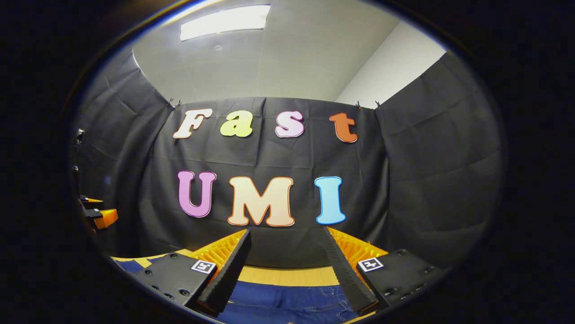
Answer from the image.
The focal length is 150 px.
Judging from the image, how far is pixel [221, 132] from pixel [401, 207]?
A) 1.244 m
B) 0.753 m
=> A
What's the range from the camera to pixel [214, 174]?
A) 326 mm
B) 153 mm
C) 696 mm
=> C
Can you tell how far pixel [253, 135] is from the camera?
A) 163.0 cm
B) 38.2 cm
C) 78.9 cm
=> C
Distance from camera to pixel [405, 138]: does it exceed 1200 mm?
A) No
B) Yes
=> A
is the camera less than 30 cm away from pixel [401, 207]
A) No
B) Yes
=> A
